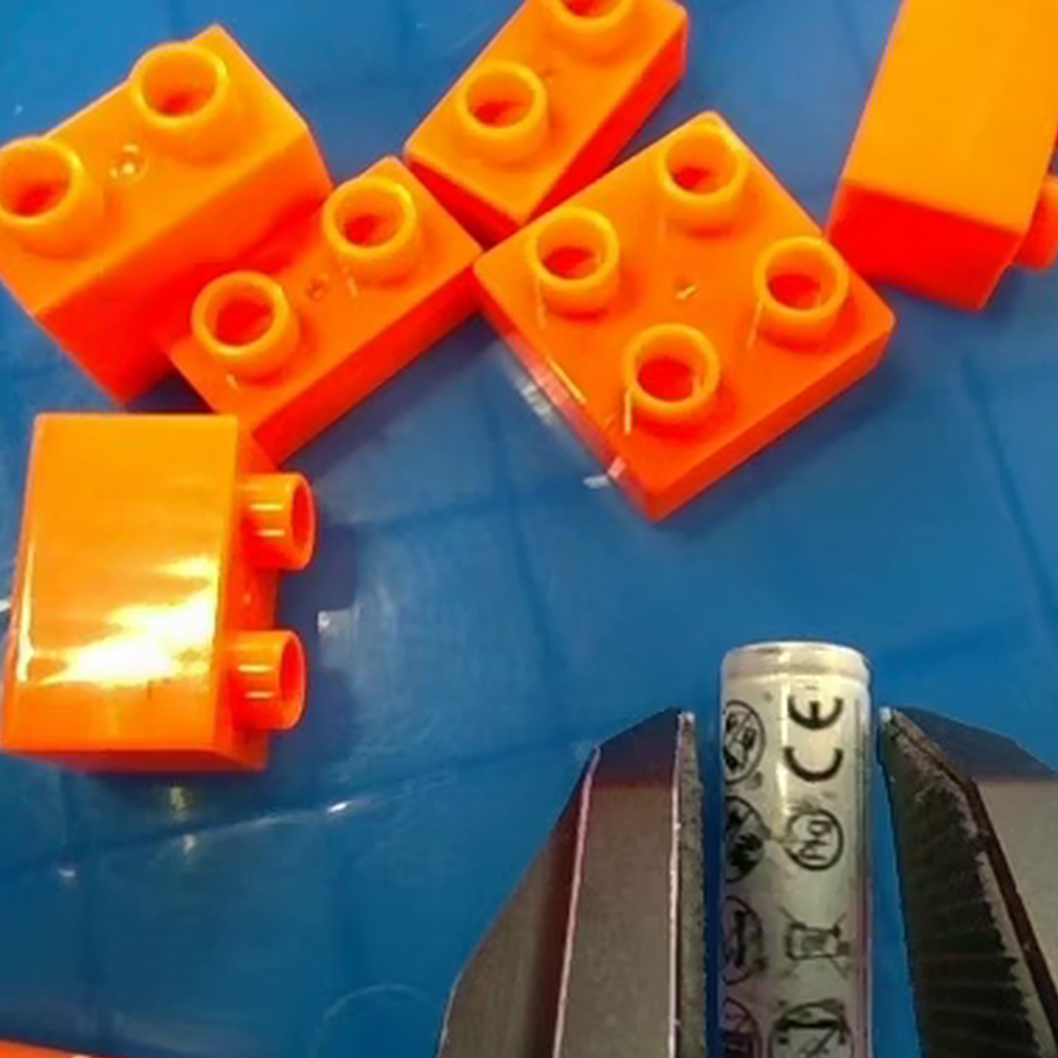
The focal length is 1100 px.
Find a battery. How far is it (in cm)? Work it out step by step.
Position in the image: (796, 908)
Edges: (721, 924), (869, 924)
Apparent size = 869 - 721 = 148 px
Physical size ≈ 1.3 cm
Distance = focal length × physical size / apparent size = 1100 × 1.3 / 148 = 9.7 cm
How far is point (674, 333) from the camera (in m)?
0.118
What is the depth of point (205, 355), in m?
0.120
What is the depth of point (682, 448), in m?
0.120
